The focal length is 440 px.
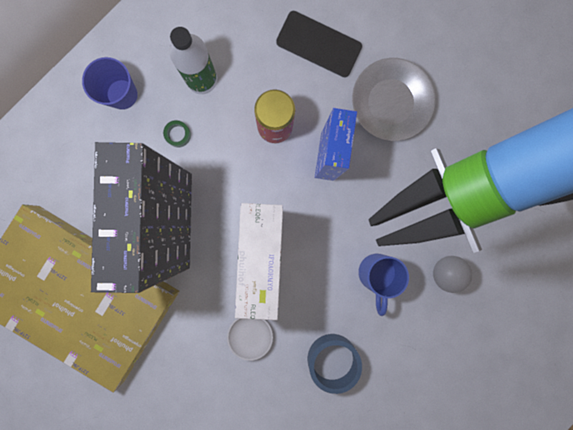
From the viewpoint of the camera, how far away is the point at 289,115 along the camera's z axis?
699 mm

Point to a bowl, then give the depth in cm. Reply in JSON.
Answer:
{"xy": [249, 338], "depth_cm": 80.5}

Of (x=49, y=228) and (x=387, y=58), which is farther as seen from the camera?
(x=387, y=58)

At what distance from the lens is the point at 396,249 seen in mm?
820

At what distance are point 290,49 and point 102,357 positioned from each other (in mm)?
640

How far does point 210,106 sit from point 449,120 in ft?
1.475

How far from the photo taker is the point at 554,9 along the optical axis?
83.8cm

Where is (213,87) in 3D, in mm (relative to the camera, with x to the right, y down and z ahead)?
(-136, -236, 810)

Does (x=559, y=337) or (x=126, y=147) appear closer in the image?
(x=126, y=147)

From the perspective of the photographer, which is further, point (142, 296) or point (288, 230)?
point (288, 230)

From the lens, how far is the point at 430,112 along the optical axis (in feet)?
2.648

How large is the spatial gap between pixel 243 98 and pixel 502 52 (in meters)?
0.499

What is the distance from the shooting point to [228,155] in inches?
32.17

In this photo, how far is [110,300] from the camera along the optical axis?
750 millimetres

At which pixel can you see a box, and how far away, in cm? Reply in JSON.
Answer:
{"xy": [336, 144], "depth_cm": 64.3}

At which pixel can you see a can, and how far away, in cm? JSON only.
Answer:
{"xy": [274, 115], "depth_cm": 69.8}

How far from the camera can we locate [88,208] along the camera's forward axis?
2.654 ft

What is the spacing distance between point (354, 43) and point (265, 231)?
16.95 inches

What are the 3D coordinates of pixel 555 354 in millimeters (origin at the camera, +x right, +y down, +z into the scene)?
(504, 261, 822)

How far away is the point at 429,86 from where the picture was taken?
0.809 metres
